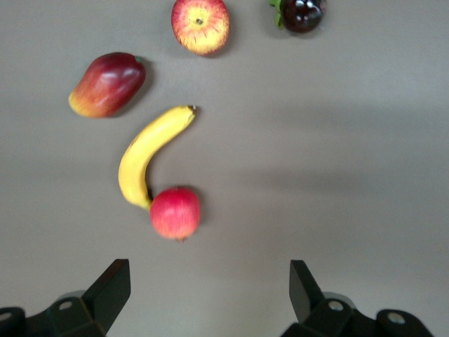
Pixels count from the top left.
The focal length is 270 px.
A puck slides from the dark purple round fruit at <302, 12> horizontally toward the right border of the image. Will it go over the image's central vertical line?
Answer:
No
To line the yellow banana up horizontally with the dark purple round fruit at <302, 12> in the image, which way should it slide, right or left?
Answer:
Right
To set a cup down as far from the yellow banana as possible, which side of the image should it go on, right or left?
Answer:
Right
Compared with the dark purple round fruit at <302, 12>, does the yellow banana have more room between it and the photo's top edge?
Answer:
Yes
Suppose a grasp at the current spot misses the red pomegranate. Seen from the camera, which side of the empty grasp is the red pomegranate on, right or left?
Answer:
Left
